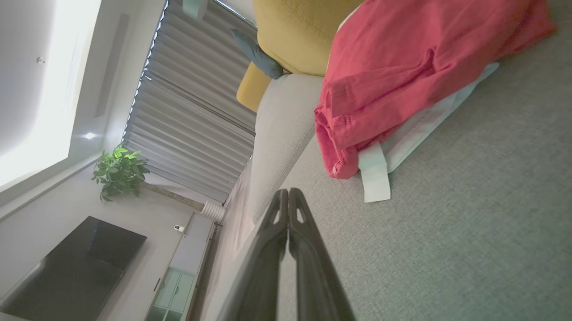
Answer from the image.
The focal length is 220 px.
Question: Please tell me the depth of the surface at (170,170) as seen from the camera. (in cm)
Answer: 408.5 cm

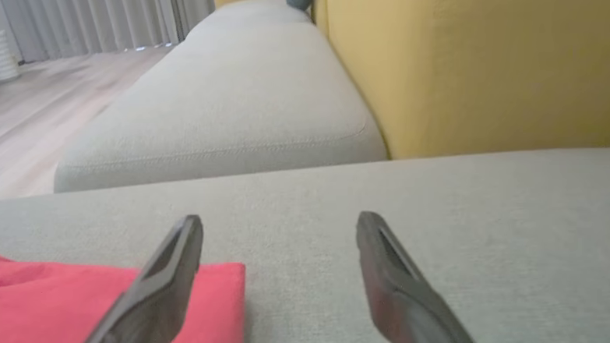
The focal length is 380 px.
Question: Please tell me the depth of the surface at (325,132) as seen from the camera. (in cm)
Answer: 61.0 cm

